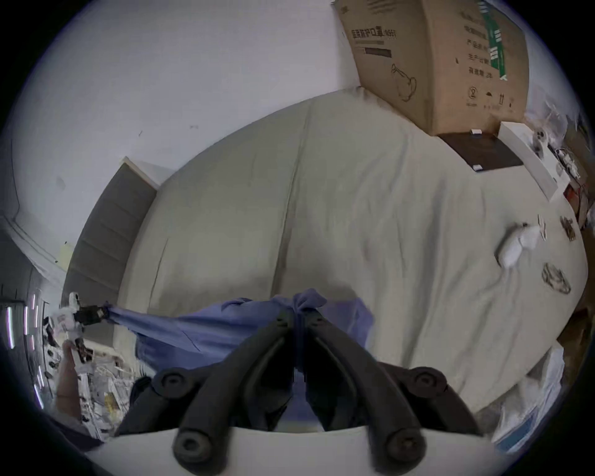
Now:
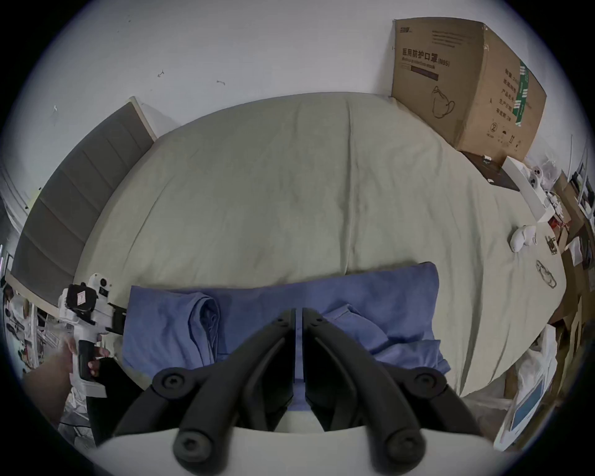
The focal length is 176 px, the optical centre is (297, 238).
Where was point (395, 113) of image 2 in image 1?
[359, 111]
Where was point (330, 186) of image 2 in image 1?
[267, 238]
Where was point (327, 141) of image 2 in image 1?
[275, 180]
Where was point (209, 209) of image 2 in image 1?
[191, 267]
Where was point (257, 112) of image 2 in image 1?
[229, 149]
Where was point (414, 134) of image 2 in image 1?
[374, 135]
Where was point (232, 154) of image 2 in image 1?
[206, 210]
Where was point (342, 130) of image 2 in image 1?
[292, 158]
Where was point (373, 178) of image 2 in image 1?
[307, 220]
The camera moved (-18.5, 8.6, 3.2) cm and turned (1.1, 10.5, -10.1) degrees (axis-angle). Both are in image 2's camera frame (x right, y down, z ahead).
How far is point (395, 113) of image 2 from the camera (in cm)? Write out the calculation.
Same point in image 1: (359, 111)
Lens distortion: too large to triangulate
Estimated depth ≈ 50.2 cm
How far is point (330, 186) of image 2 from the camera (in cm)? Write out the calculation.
Same point in image 1: (267, 238)
Lens distortion: small
Without the rotation = (267, 238) rotated by (-1.1, -10.5, 10.1) degrees = (233, 233)
Disparity in x = 233 - 330 = -97 px
Pixels from centre = 233 - 297 = -64 px
Depth = (focal length × move right - pixels from centre × move ahead) / disparity = (176 × (-18.5) - (-64) × 3.2) / (-97) = (-3256 - (-204.8)) / (-97) = -3051.2 / (-97) = 31.5 cm
